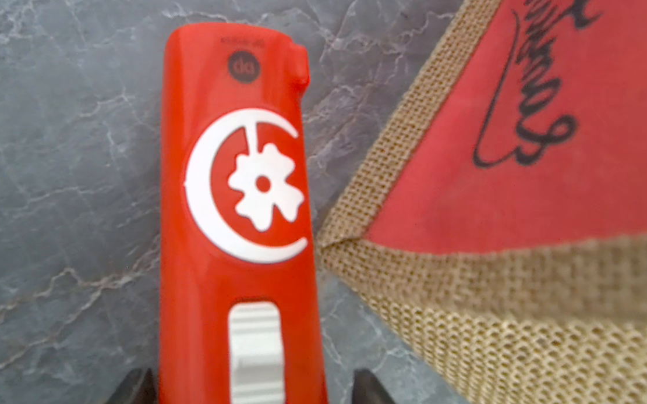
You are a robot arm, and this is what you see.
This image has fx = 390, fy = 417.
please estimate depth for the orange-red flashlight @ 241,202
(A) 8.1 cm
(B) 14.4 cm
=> A
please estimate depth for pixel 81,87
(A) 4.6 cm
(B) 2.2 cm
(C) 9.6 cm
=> C
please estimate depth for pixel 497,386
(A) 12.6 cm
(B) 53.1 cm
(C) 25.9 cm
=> A
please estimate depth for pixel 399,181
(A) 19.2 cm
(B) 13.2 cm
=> B
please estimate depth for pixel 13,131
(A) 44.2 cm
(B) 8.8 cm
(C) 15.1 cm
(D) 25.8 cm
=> B
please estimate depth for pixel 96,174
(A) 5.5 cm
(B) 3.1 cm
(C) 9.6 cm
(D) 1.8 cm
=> C
